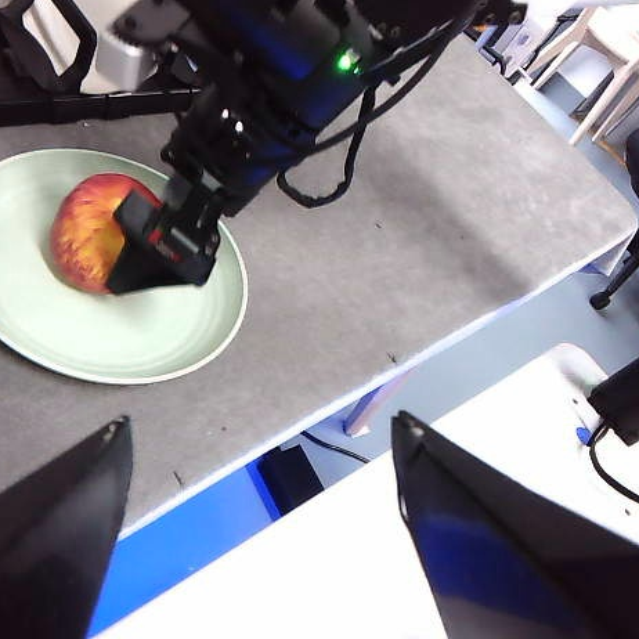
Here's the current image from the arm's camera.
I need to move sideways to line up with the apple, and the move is 4.2in to the left.
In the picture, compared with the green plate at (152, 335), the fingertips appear lower.
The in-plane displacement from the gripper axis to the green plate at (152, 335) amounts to 2.9in to the left and 3.7in down.
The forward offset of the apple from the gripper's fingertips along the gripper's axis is 10.0in.
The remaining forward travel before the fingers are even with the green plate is 10.8in.
